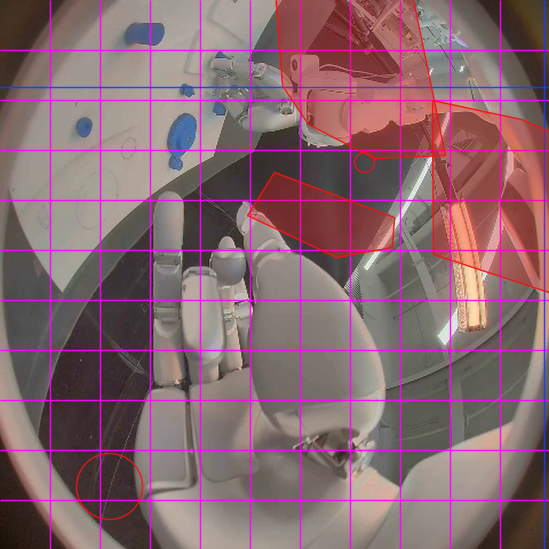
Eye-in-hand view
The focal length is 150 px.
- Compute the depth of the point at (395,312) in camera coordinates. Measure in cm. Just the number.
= 220.5
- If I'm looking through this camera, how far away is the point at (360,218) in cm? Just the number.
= 100.6
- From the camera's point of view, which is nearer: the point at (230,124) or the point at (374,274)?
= point at (230,124)
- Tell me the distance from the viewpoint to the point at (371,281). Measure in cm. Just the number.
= 217.3
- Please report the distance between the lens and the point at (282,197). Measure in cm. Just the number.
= 96.6
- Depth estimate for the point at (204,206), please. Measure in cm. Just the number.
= 89.6
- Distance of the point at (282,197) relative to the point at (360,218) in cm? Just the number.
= 59.7
